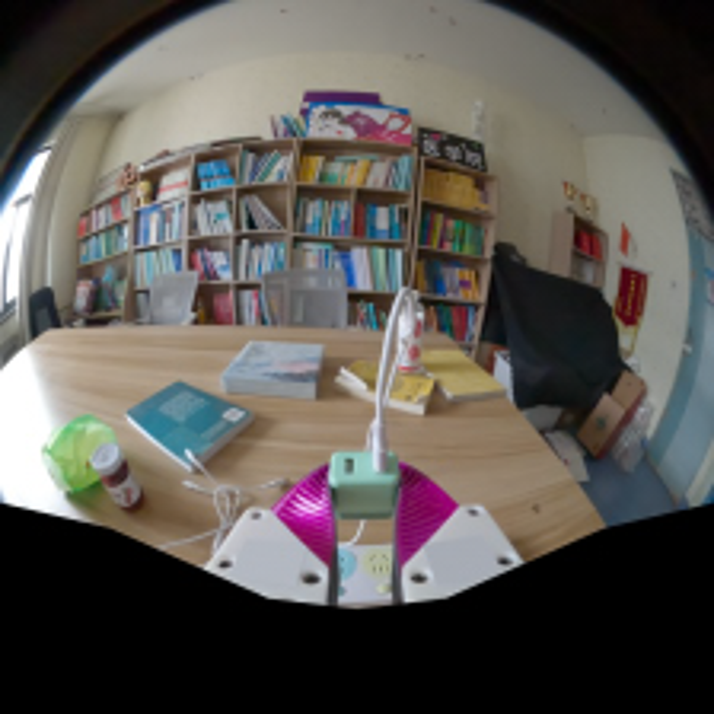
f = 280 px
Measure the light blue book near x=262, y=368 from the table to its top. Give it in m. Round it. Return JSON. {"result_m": 0.05}
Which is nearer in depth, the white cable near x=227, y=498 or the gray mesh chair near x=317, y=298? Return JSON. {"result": "white cable"}
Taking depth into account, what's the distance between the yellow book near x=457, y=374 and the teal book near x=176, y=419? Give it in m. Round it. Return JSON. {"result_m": 0.65}
